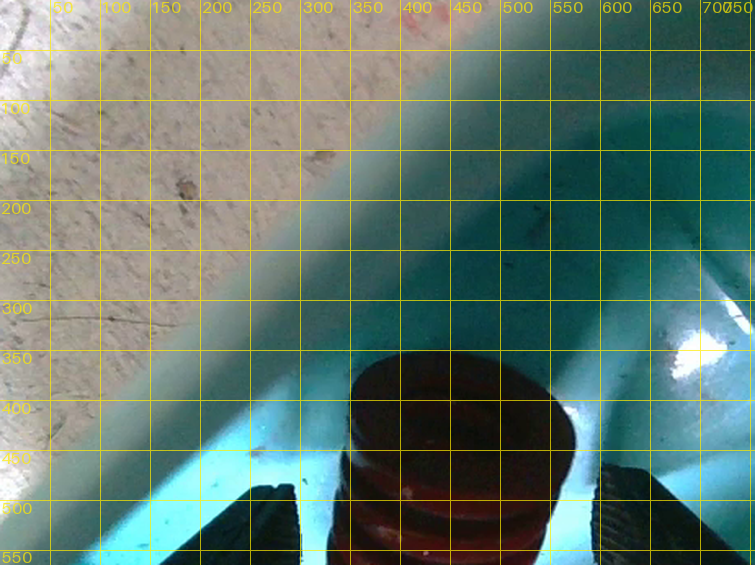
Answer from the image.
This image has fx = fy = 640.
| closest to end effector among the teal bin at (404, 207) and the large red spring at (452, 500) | large red spring |
